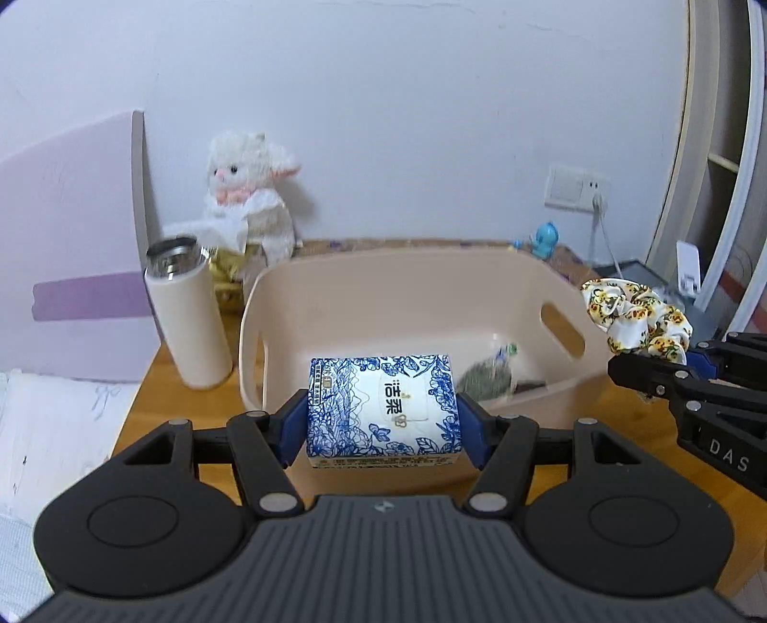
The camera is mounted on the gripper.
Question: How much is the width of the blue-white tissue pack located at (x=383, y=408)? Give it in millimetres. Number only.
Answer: 58

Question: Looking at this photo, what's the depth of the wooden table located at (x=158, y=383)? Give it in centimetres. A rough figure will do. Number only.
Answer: 35

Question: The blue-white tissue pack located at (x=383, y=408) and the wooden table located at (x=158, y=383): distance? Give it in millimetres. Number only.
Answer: 338

